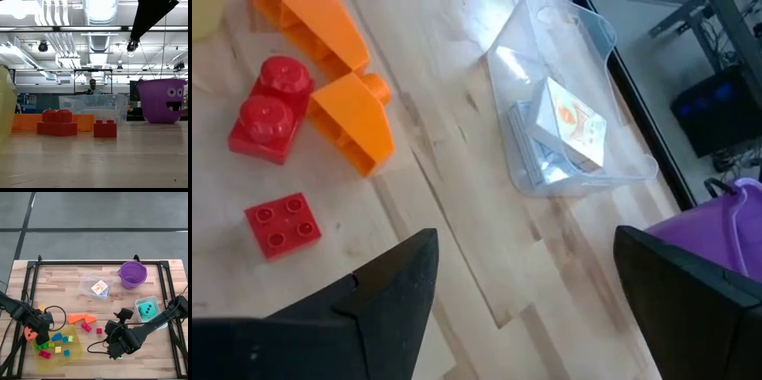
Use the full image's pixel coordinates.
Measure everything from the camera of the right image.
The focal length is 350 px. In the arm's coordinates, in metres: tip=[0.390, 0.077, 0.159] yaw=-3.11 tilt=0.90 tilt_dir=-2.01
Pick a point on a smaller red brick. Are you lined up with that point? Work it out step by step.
Smaller red brick: at (283, 224)
Spot straight below the gripper: (396, 295)
Error right in the image ≈ -0.079 m
Error up in the image ≈ 0.035 m
Image right, in the arm's axes = (cos(yaw), sin(yaw)) = (cos(-3.11), sin(-3.11)) = (-1.000, -0.032)
Image up, in the arm's axes = (-sin(yaw), cos(yaw)) = (0.032, -1.000)
Move = error right × image right + error up × image up = -0.079 × (-1.000, -0.032) + 0.035 × (0.032, -1.000) = (0.080, -0.032) m
Target = tip + move = (0.390, 0.077) + (0.080, -0.032) = (0.470, 0.045) m
Distance to move = √(0.080² + (-0.032)²) = 0.086 m
Lined up (within 0.02 m)? 0.086 ≥ 0.02, so no
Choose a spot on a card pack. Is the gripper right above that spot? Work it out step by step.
Card pack: at (572, 126)
Spot straight below the gripper: (396, 295)
Error right in the image ≈ 0.150 m
Error up in the image ≈ 0.174 m
Image right, in the arm's axes = (cos(yaw), sin(yaw)) = (cos(-3.11), sin(-3.11)) = (-1.000, -0.032)
Image up, in the arm's axes = (-sin(yaw), cos(yaw)) = (0.032, -1.000)
Move = error right × image right + error up × image up = 0.150 × (-1.000, -0.032) + 0.174 × (0.032, -1.000) = (-0.144, -0.179) m
Target = tip + move = (0.390, 0.077) + (-0.144, -0.179) = (0.246, -0.102) m
Distance to move = √((-0.144)² + (-0.179)²) = 0.230 m
Lined up (within 0.02 m)? 0.230 ≥ 0.02, so no
